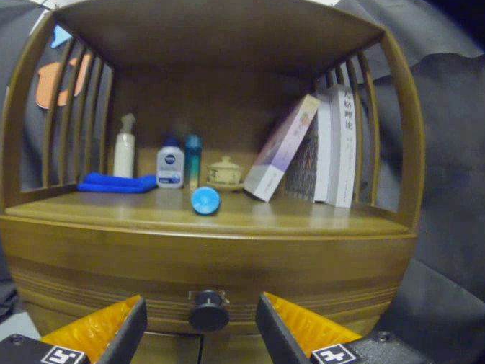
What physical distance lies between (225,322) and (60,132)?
42.5 cm

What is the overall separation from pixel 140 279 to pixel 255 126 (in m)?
0.484

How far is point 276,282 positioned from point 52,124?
417 mm

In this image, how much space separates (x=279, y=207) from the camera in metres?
0.350

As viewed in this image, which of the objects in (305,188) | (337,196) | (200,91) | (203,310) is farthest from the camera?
(200,91)

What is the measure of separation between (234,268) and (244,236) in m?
0.037

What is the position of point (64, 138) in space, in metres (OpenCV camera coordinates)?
(-0.309, -0.104, 0.316)

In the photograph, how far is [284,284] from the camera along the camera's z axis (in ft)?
0.717

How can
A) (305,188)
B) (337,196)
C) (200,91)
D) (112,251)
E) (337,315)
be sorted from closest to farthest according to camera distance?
(112,251), (337,315), (337,196), (305,188), (200,91)

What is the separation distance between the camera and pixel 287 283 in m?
0.219

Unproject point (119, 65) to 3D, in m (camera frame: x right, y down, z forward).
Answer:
(-0.299, -0.368, 0.473)

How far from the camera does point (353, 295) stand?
0.235 metres

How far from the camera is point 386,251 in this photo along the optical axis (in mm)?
239

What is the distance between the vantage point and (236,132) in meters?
0.566

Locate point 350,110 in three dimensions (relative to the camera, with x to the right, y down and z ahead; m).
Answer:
(0.219, -0.166, 0.404)

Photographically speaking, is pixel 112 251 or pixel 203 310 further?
pixel 112 251

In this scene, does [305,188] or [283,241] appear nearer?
[283,241]

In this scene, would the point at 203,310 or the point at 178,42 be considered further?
the point at 178,42

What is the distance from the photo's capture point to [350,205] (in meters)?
0.410

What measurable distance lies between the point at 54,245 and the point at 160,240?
0.124 m

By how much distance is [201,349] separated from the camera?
207 mm

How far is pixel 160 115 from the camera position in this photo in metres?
0.531

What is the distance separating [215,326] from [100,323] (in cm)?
11.3
